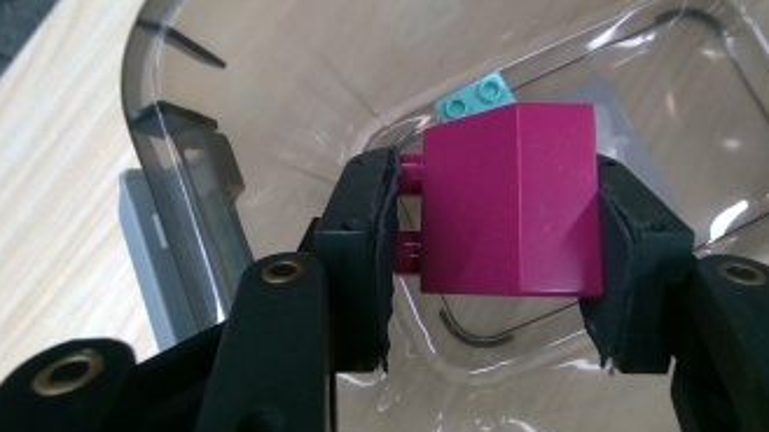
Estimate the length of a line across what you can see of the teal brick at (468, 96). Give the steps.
Actual size ~ 3.2 cm
Edge pixels: (435, 106), (507, 86)
Size in the image = sqrt((507 - 435)**2 + (106 - 86)**2) = 75 px
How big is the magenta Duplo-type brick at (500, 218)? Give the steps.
Actual size ~ 3.4 cm
Edge pixels: (500, 108), (500, 295)
Size in the image = 295 - 108 = 187 px
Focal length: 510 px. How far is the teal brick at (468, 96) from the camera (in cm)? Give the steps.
Depth = focal length * actual size / size in the image = 510 * 3.2 / 75 = 21.8 cm
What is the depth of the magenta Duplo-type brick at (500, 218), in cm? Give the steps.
Depth = focal length * actual size / size in the image = 510 * 3.4 / 187 = 9.3 cm
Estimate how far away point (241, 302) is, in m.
0.065
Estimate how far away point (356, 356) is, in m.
0.080
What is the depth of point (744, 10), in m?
0.236
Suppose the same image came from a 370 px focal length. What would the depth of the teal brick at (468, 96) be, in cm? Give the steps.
Depth = focal length * actual size / size in the image = 370 * 3.2 / 75 = 15.8 cm
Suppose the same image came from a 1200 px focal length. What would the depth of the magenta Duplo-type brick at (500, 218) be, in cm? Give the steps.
Depth = focal length * actual size / size in the image = 1200 * 3.4 / 187 = 21.8 cm
